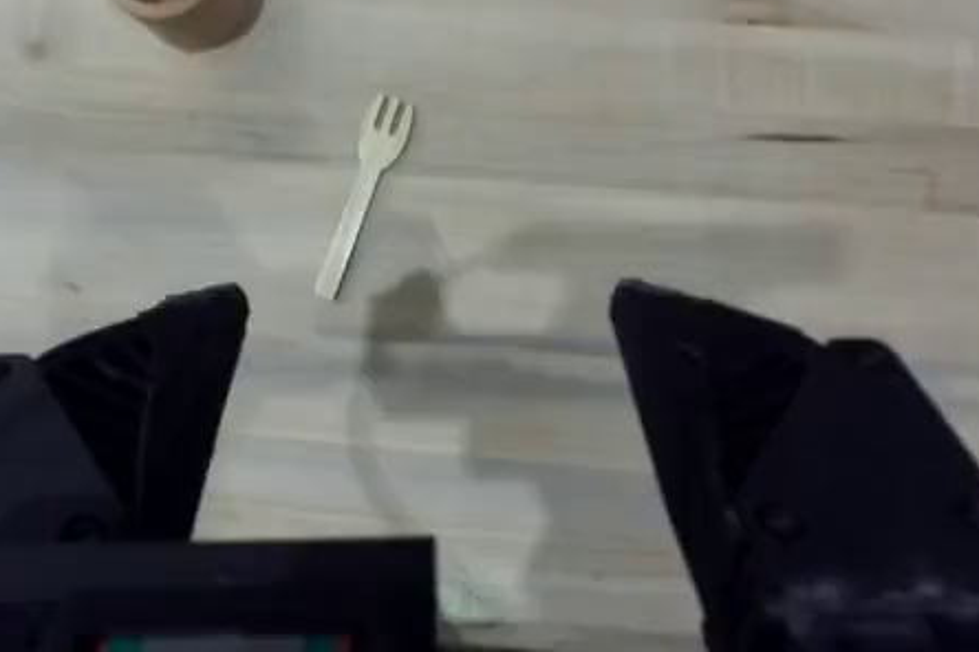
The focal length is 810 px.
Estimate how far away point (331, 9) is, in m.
0.429
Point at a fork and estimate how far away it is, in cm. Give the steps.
Location: (391, 115)
Opposite edges: (329, 297), (396, 97)
Span in pixels = √((396 − 329)² + (297 − 97)²) = 211 px
True span ≈ 11.1 cm
Depth = focal length × true span / span in pixels = 810 × 11.1 / 211 = 42.6 cm
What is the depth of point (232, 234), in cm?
42.8
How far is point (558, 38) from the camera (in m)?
0.423
